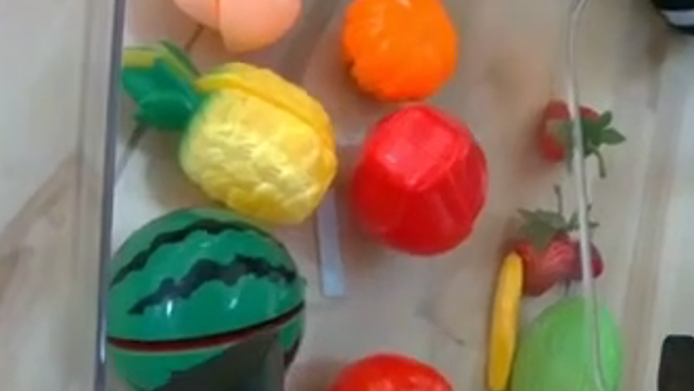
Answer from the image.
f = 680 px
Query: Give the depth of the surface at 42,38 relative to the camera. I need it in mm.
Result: 245 mm from the camera.
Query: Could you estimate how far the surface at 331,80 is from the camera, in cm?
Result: Maybe 30 cm.
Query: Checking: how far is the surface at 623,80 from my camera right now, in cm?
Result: 42 cm from the camera.
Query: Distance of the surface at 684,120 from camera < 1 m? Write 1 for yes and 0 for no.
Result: 1
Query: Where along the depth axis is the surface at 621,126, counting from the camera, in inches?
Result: Roughly 16 in.
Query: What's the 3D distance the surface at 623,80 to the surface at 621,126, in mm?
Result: They're about 33 mm apart.
